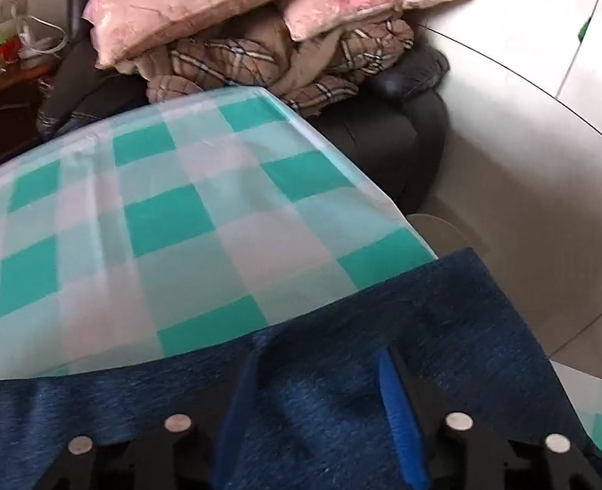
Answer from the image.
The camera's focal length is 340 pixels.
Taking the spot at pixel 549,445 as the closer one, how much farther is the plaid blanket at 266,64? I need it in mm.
approximately 479 millimeters

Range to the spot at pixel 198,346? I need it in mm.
approximately 160 millimeters

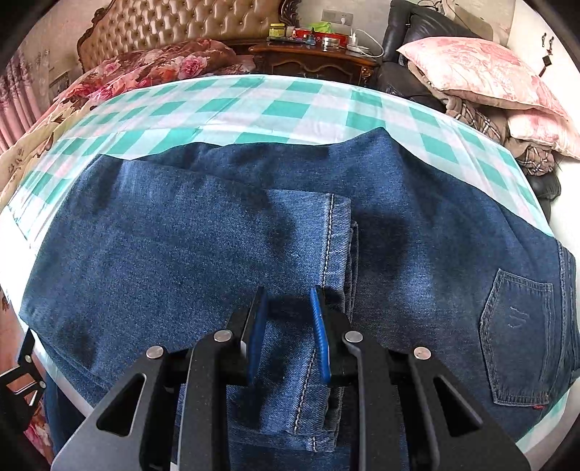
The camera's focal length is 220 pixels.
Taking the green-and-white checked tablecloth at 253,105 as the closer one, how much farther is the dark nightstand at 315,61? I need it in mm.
approximately 451 millimeters

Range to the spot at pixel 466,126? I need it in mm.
approximately 318 millimeters

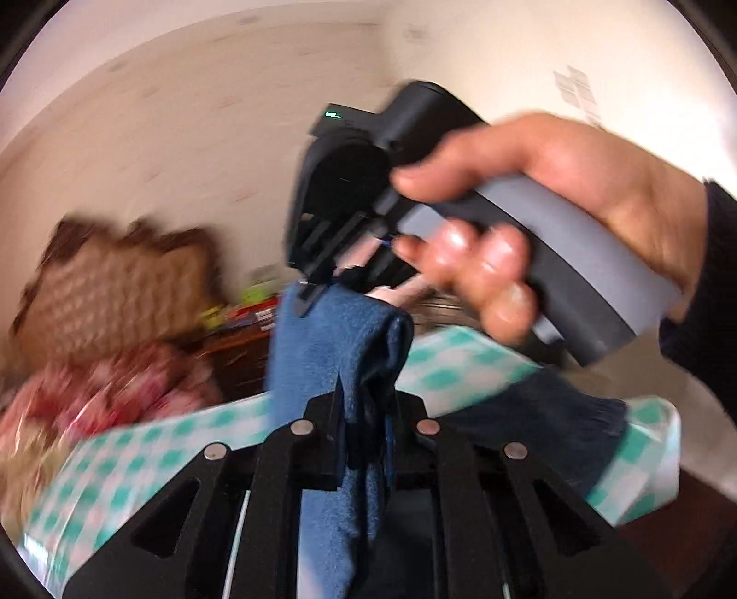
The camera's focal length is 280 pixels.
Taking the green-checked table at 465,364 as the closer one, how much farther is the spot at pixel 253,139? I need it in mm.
approximately 807 millimeters

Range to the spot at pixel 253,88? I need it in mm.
approximately 1295 millimeters

